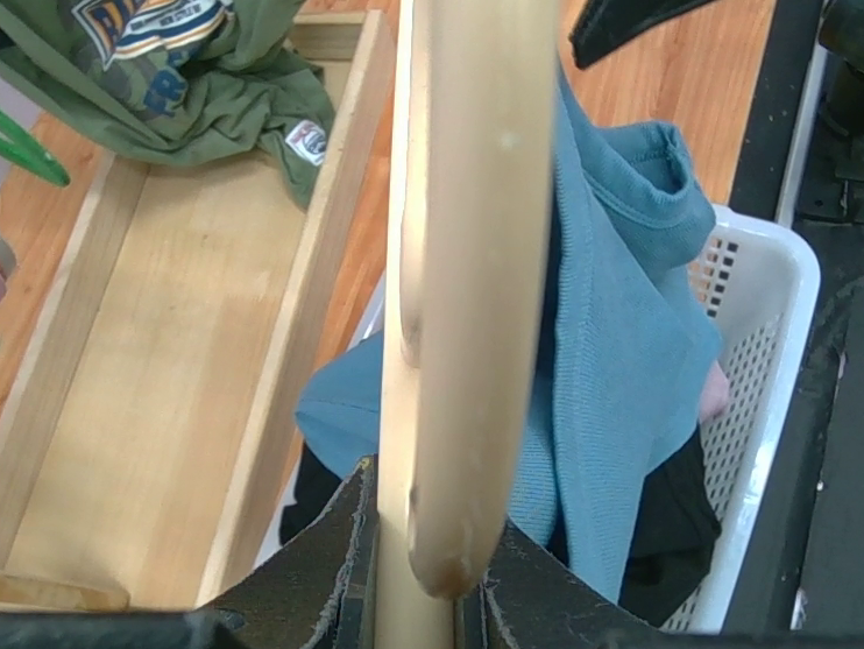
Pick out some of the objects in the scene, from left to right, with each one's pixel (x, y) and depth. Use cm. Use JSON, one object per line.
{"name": "black cloth garment", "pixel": [677, 529], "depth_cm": 40.5}
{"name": "white plastic basket", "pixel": [758, 281], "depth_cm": 49.4}

